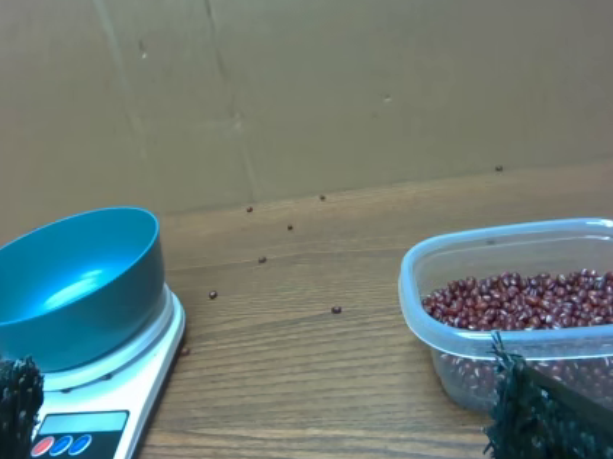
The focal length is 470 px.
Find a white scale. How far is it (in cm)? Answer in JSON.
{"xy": [99, 395], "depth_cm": 34.1}
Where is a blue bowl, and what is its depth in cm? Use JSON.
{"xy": [80, 276], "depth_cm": 45.4}
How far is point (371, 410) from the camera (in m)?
0.308
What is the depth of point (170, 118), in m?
0.626
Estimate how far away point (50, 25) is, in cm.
59.5
